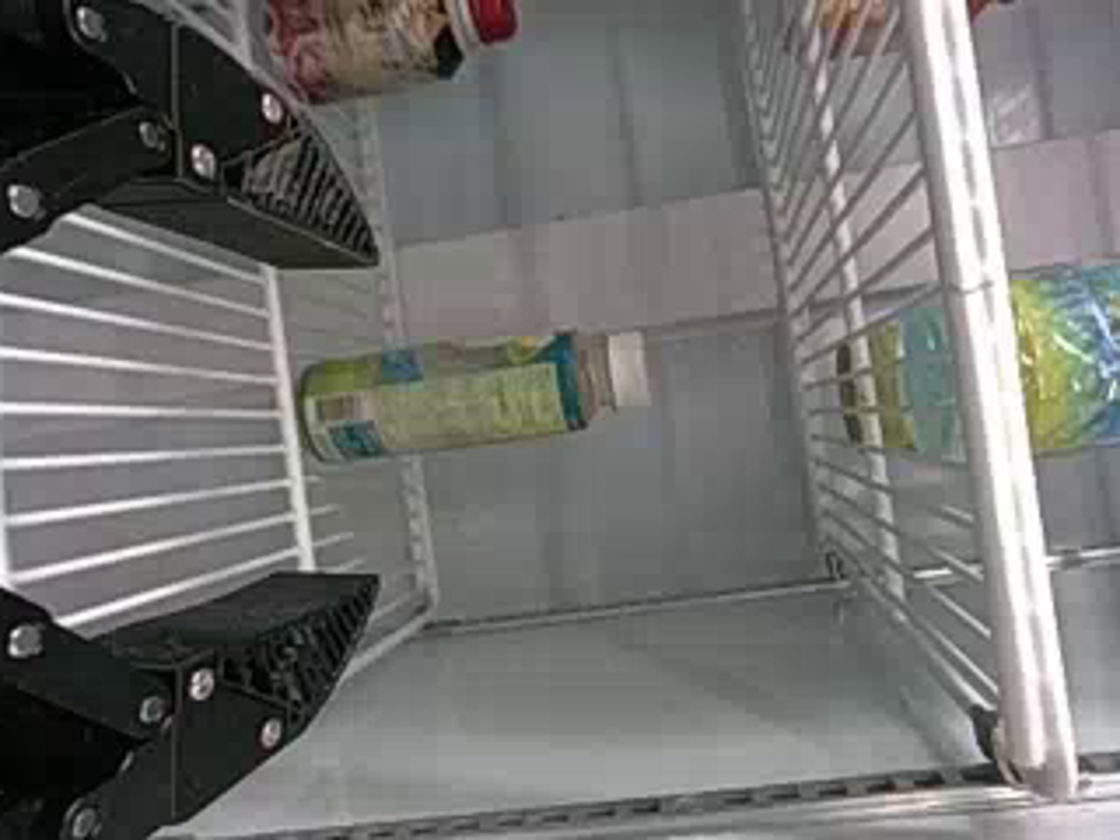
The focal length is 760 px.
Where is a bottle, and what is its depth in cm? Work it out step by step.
Position in the image: (425, 397)
Endpoints: (304, 413), (644, 372)
Apparent size = √((644 − 304)² + (413 − 372)²) = 342 px
Actual size ≈ 17.4 cm
Depth = focal length × actual size ÷ apparent size = 760 × 17.4 ÷ 342 = 38.7 cm
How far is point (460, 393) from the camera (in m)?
0.379
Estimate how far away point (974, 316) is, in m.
0.188
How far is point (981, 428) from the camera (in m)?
0.189
